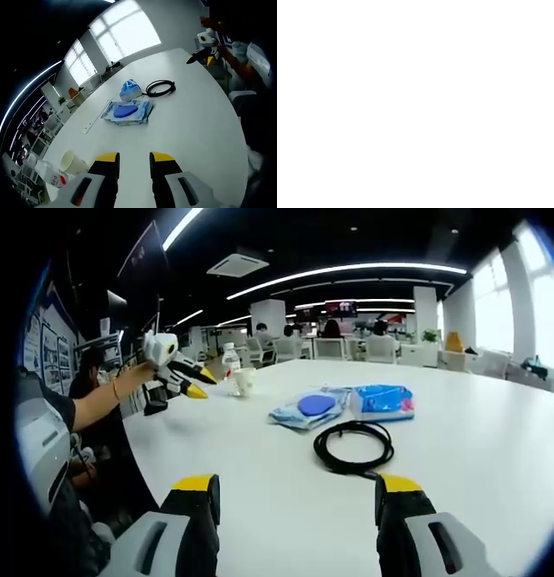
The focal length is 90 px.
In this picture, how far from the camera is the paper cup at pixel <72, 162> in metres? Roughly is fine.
0.15 m
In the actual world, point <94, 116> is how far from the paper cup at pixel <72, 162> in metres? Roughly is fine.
0.35 m
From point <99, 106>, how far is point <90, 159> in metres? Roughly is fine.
0.40 m
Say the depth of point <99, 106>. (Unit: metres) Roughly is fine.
0.58 m
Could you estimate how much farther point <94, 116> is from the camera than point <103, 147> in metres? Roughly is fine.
0.21 m
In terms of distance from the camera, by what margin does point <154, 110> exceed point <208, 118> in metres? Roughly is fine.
0.12 m
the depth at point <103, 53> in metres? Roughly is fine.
2.43 m
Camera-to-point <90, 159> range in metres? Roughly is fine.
0.25 m
